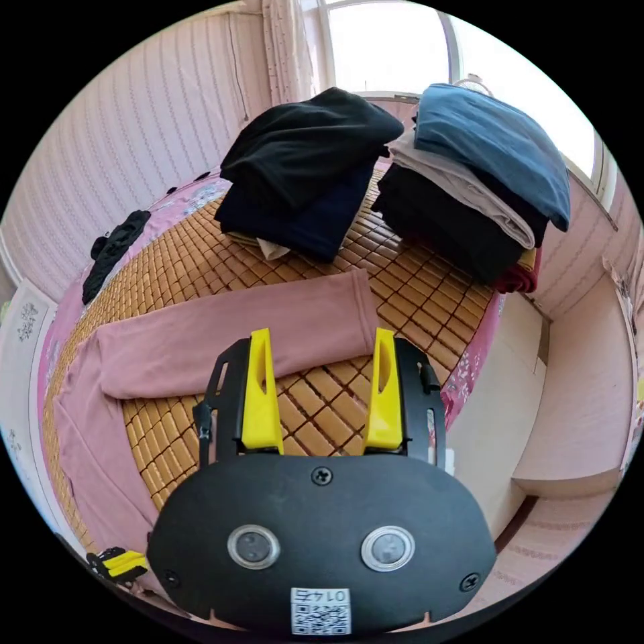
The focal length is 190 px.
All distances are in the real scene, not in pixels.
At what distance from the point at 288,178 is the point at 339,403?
0.254m

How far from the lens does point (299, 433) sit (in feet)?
0.533

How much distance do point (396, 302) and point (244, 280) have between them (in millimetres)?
219

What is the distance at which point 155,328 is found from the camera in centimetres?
23.9

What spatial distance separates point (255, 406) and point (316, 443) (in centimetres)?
11.7

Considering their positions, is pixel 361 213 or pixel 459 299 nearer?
pixel 459 299

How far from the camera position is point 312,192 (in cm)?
19.8

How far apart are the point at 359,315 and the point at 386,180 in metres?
0.191

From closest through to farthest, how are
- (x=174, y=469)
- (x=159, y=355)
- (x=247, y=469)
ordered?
(x=247, y=469) < (x=174, y=469) < (x=159, y=355)

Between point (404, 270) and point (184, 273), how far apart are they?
391mm

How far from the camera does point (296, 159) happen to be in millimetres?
175

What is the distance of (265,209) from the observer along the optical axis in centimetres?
21.4

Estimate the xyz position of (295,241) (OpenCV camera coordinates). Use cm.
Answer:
(-2.9, -10.7, 22.0)

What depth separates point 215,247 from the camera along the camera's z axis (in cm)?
33.2

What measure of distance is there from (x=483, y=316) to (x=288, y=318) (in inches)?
10.35

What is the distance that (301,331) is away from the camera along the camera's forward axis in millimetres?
210

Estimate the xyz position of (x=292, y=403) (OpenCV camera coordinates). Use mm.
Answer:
(-26, 76, 178)

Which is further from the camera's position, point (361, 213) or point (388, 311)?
point (361, 213)

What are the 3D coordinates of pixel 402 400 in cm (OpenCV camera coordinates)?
(3.5, 3.0, 7.0)

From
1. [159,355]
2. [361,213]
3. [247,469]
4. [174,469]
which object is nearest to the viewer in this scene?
[247,469]

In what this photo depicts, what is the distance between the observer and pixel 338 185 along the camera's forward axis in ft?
0.691

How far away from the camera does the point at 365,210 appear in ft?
1.108

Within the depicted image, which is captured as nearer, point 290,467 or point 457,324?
point 290,467
